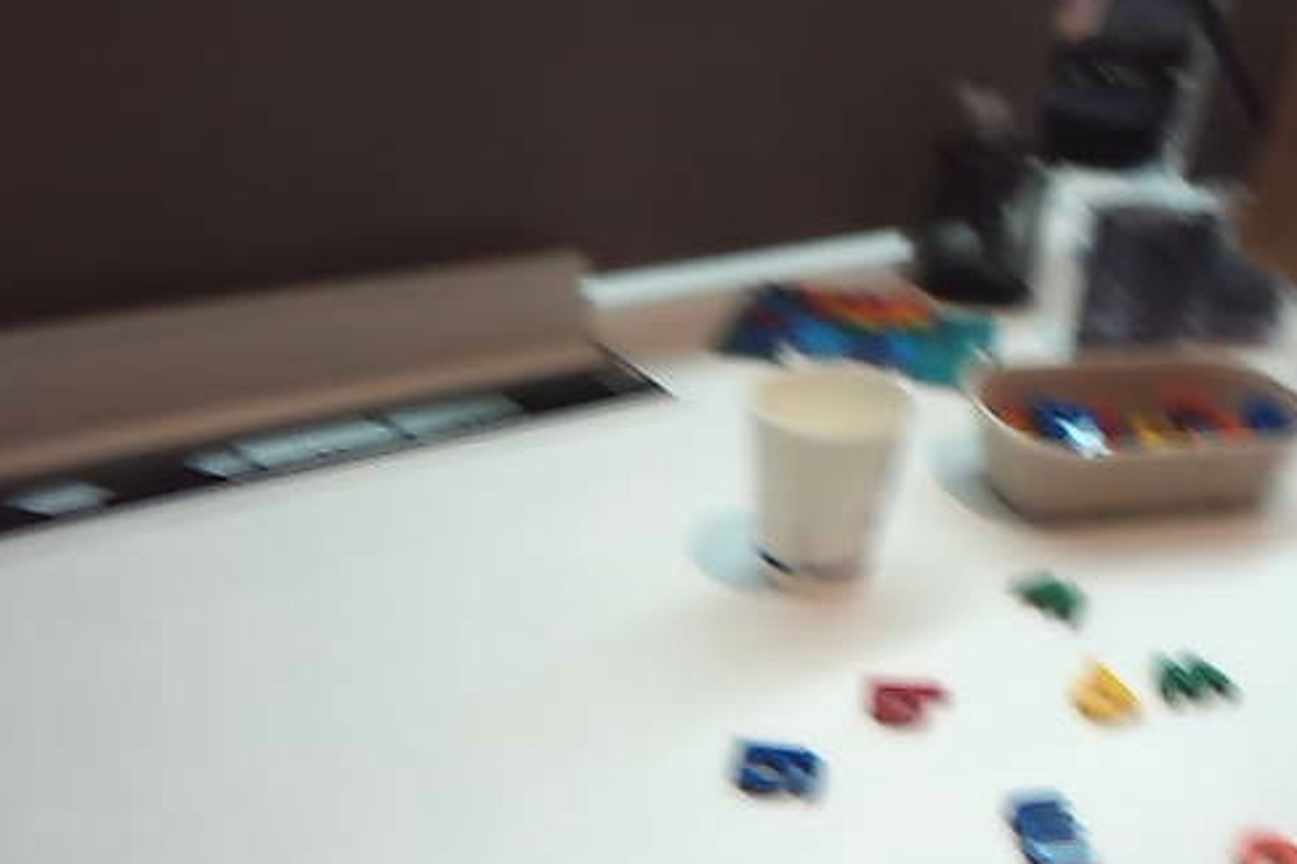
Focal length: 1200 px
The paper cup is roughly 55 mm across.
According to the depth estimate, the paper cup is 510 mm from the camera.
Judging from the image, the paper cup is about 96 mm long.
